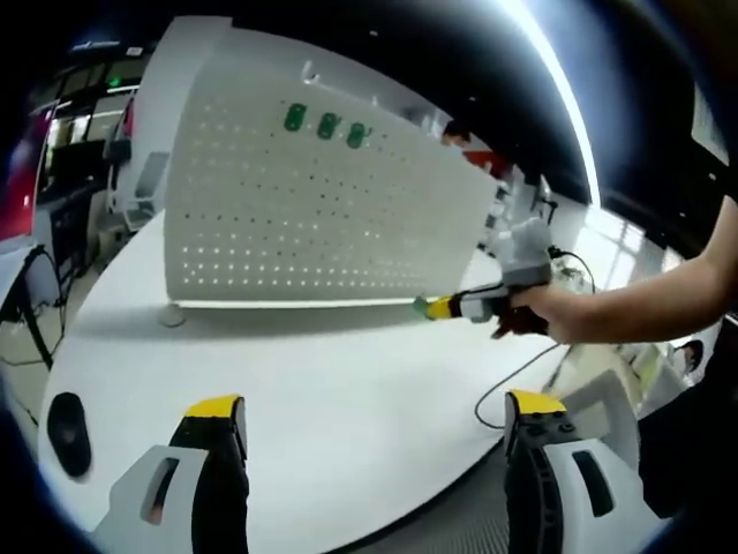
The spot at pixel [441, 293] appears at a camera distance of 67 centimeters.
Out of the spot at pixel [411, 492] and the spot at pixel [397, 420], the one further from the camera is the spot at pixel [397, 420].
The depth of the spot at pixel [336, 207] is 39 centimeters.
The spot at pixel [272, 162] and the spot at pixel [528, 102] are 354 centimeters apart.
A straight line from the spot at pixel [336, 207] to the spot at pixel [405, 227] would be 16 centimeters long.
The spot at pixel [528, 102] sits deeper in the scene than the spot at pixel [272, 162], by 174 centimeters.
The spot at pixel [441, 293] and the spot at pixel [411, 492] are 55 centimeters apart.
